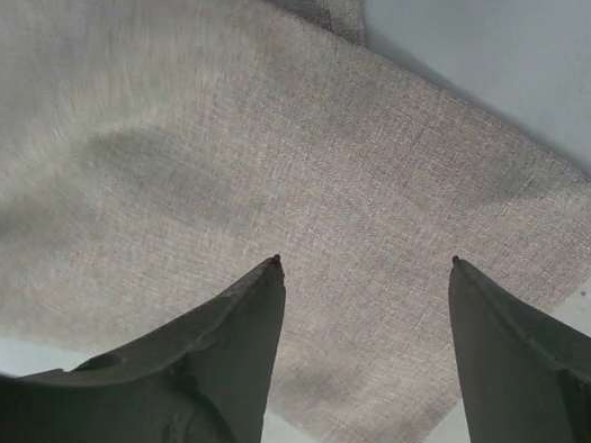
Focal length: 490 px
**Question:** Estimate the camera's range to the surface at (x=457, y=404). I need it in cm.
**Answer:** 21.4 cm

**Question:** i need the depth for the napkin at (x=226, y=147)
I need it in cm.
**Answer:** 19.4 cm

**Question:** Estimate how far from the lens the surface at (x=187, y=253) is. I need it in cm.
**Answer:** 23.1 cm

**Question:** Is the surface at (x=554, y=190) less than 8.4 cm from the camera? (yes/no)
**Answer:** no

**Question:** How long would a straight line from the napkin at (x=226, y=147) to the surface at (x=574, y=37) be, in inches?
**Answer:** 5.0 in

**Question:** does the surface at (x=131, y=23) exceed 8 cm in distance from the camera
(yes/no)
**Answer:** yes

